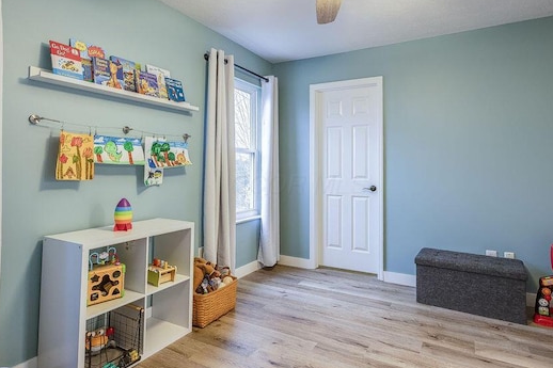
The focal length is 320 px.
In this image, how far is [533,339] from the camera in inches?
81.4

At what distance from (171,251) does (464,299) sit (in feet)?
7.71

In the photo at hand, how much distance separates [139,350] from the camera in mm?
1992

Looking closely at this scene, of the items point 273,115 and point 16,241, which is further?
point 273,115

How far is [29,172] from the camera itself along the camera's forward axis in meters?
1.83

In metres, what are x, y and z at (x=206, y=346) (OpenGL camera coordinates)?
(-0.45, -1.06, -2.11)

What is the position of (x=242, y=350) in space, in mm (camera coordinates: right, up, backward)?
(-209, -1064, -2056)

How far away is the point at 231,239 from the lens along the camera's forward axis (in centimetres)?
311

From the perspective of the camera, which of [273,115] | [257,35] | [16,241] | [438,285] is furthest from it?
[273,115]

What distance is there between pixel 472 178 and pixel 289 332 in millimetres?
2128

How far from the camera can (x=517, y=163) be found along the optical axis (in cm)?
265

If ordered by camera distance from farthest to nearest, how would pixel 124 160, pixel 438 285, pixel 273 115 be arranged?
1. pixel 273 115
2. pixel 438 285
3. pixel 124 160

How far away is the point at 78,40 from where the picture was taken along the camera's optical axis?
6.69 ft

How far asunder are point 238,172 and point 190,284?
1.53m

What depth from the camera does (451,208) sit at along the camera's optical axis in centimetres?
294

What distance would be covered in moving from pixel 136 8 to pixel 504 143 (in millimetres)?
3182

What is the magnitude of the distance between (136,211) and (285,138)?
1.99m

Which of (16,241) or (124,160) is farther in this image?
(124,160)

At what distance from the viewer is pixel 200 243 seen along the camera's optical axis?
291cm

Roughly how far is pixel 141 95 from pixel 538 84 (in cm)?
317

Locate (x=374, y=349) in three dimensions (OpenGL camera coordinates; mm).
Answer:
(633, -1067, -2015)

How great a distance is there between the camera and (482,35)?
2.77m

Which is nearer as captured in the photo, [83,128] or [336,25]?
[83,128]
